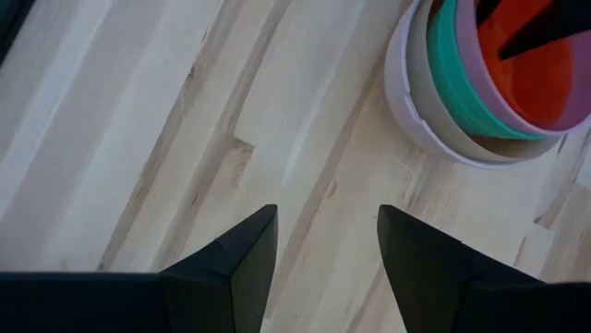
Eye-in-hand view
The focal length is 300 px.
With pixel columns counted from the left edge, is the centre column minus the pink bowl at <575, 117>'s column positive or negative? negative
If the green bowl at <475, 118> had to be moved to sit on the centre marker, should it go left or right? left
